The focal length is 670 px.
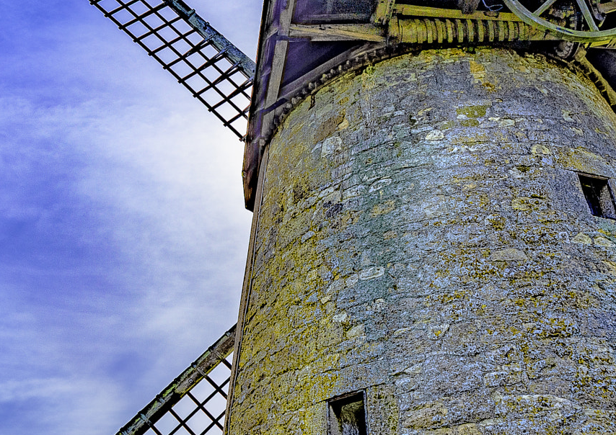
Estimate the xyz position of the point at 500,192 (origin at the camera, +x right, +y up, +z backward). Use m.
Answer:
(1.33, 0.17, -4.61)

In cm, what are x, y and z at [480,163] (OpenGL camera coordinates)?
(124, 40, -481)

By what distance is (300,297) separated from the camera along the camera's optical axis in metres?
4.80

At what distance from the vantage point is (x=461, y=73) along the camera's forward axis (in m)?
5.58

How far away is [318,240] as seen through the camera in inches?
197

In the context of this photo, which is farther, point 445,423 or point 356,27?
point 356,27

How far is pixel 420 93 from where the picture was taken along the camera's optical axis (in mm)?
5465

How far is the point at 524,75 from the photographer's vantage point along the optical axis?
563 centimetres

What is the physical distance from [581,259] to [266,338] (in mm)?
2234

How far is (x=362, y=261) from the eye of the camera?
4587 mm

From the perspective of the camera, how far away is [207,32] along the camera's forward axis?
371 inches

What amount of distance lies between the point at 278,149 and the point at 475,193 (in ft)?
7.78

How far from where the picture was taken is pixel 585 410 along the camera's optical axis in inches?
140

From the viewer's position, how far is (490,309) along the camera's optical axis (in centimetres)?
401

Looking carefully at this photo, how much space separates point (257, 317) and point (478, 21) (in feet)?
10.6

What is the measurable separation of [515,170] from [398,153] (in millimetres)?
871

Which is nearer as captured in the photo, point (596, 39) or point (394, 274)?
point (394, 274)

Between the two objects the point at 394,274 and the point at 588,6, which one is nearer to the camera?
the point at 394,274

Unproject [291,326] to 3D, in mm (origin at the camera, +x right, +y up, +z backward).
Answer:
(-120, -766, -4697)

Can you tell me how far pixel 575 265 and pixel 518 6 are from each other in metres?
2.42

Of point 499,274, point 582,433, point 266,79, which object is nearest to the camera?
point 582,433

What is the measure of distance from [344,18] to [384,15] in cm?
45

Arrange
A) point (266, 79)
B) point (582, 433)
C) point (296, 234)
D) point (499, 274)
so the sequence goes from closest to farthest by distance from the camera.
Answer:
point (582, 433) < point (499, 274) < point (296, 234) < point (266, 79)
